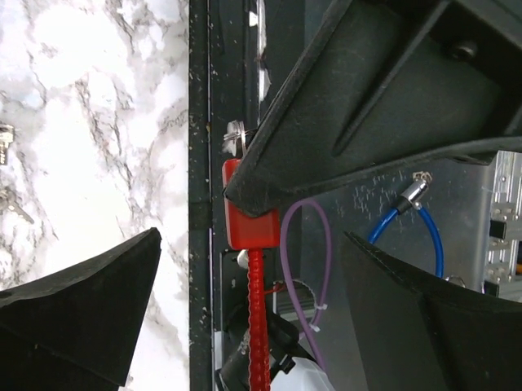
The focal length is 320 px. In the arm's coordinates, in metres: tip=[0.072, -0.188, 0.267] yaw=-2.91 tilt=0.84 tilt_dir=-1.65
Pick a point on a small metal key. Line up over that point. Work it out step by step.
Small metal key: pixel (8, 199)
Spot straight below the gripper: (190, 197)
Gap right in the picture ≈ -0.186 m
Gap up in the picture ≈ 0.004 m
Picture right, in the arm's axes = (cos(yaw), sin(yaw)) = (cos(-2.91), sin(-2.91)) = (-0.973, -0.230)
Picture up, in the arm's axes = (-sin(yaw), cos(yaw)) = (0.230, -0.973)
Move = gap right × picture right + gap up × picture up = -0.186 × (-0.973, -0.230) + 0.004 × (0.230, -0.973) = (0.182, 0.039) m
Target = tip + move = (0.072, -0.188) + (0.182, 0.039) = (0.254, -0.149) m
Length of the move = √(0.182² + 0.039²) = 0.186 m
Lined up already (within 0.02 m)? 0.186 ≥ 0.02, so no
